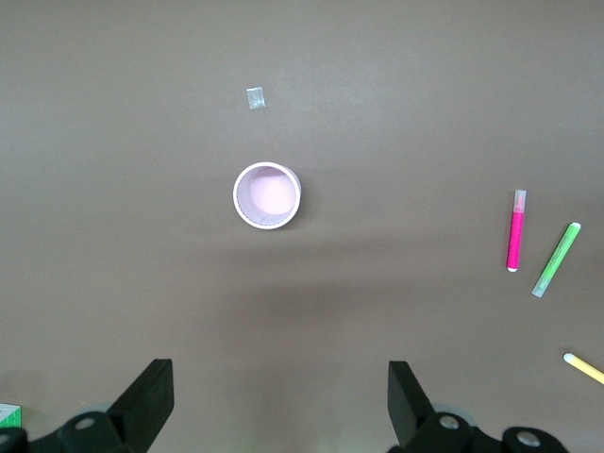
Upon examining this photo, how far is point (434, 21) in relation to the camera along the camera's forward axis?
52.9 cm

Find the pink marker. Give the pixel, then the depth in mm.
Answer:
(515, 230), 575 mm

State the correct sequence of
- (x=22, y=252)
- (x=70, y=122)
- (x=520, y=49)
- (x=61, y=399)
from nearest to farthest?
(x=520, y=49) → (x=70, y=122) → (x=22, y=252) → (x=61, y=399)

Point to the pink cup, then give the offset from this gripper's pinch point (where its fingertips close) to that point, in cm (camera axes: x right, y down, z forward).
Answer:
[267, 195], offset (-5.0, -11.8, 42.3)

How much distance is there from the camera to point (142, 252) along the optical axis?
0.619 metres

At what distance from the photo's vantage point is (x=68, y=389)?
2.225ft

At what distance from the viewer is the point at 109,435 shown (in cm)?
9.9

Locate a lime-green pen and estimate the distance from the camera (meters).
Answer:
(556, 259), 0.576 meters

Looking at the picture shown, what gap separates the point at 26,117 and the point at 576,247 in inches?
35.76

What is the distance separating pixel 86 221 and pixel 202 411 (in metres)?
0.400

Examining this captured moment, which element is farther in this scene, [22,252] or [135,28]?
[22,252]

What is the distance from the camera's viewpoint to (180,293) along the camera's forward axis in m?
0.630

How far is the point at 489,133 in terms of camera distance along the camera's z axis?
55.6 centimetres

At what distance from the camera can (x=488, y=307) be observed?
0.610 metres

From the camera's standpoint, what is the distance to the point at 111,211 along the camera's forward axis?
60.7 cm

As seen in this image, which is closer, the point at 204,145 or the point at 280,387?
the point at 204,145

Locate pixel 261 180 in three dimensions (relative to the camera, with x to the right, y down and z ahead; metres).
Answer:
(-0.068, -0.079, 0.581)

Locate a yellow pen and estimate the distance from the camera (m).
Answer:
[582,366], 0.612 m

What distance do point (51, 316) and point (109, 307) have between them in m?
0.111

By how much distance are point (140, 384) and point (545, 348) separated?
2.286ft

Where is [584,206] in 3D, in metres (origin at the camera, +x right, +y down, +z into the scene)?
(0.441, -0.038, 0.571)
